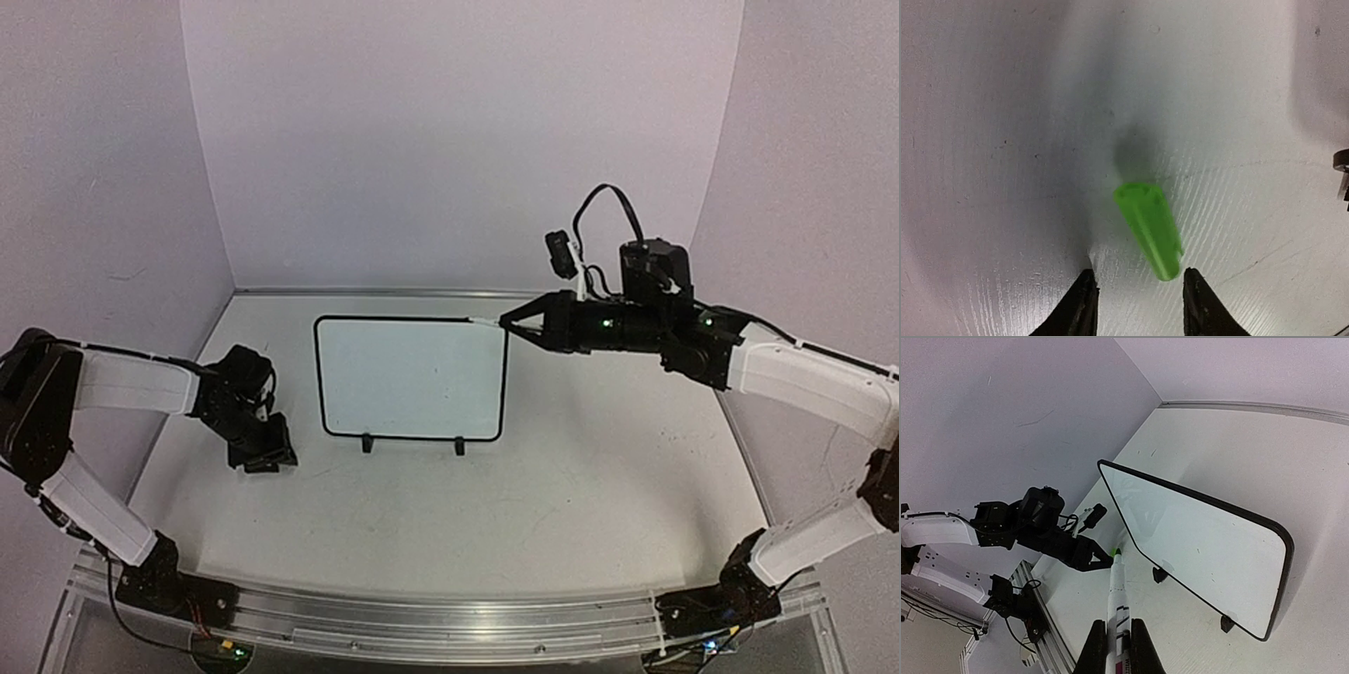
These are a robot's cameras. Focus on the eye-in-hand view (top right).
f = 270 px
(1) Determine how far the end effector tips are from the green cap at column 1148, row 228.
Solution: 24 mm
